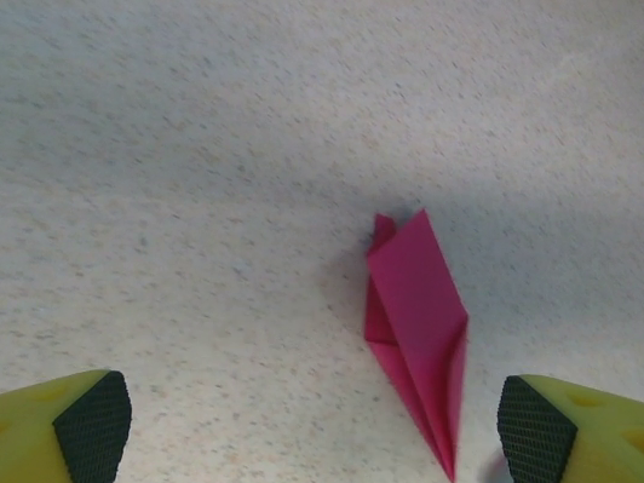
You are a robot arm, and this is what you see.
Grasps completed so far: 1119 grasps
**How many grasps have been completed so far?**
So far, 1119 grasps have been completed.

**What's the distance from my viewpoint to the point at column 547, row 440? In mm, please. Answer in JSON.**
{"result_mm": 78}

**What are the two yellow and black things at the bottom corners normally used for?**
They look like gripper fingers, which are used for grasping and holding objects.

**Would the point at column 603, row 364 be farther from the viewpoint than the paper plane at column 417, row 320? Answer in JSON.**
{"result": true}

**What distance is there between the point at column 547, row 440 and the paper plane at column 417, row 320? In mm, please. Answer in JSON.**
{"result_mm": 293}

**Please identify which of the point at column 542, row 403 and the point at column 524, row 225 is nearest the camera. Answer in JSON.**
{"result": "point at column 542, row 403"}

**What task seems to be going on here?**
The gripper may be about to pick up the folded item, though the photo alone doesn't make this certain.

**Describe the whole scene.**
A folded pink piece lies on a pale speckled surface, a little right of the middle. Two yellow fingertips with dark ridged pads show at the bottom left and bottom right, and a small part of something greyish is visible at the bottom edge near the right one. Soft shadows fall across the surface.

